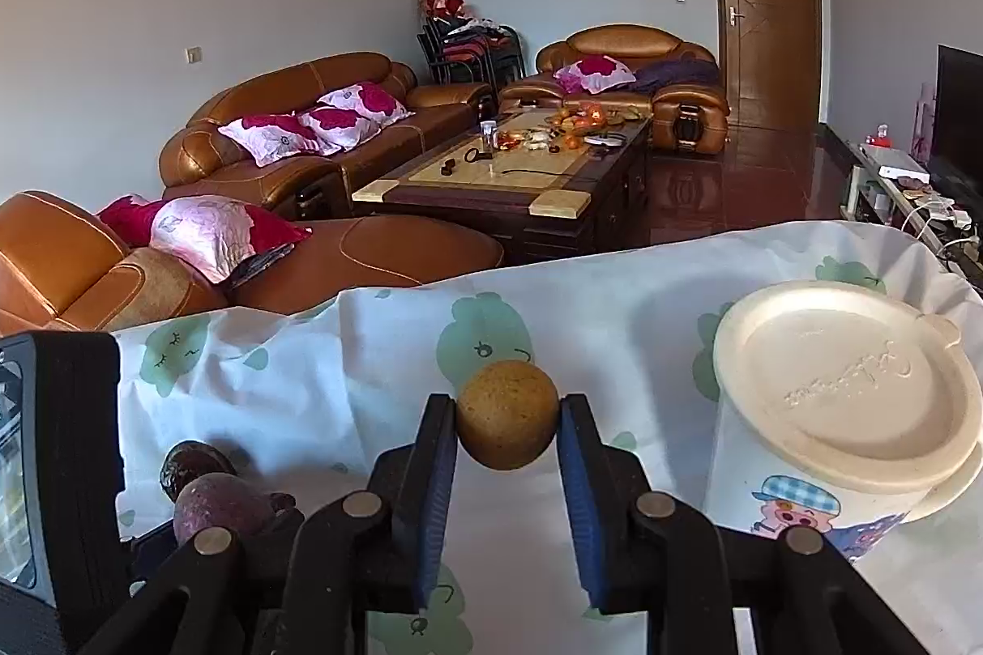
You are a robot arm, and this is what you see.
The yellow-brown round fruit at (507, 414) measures 26 mm across.
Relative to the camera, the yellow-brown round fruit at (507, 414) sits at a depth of 109 mm.
